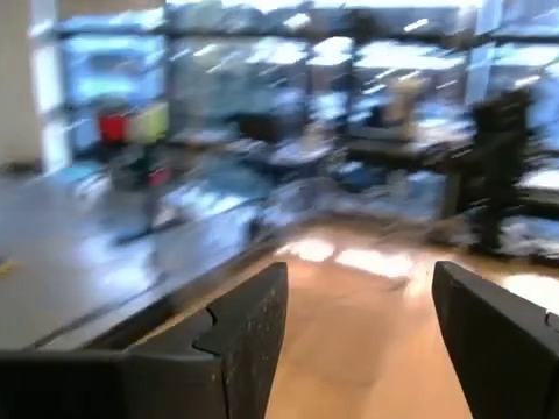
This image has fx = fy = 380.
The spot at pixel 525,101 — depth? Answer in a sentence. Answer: The spot at pixel 525,101 sits about 540 millimeters away.
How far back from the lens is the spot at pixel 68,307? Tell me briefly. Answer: About 1917 millimeters from the camera.
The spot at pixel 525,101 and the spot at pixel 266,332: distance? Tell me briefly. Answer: Somewhere around 625 millimeters.
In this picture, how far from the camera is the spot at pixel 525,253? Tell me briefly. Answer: About 655 millimeters.
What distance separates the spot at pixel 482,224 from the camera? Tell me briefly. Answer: Estimated at 666 millimeters.
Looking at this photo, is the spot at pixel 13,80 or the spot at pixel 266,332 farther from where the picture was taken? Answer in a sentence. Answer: That's the spot at pixel 13,80.
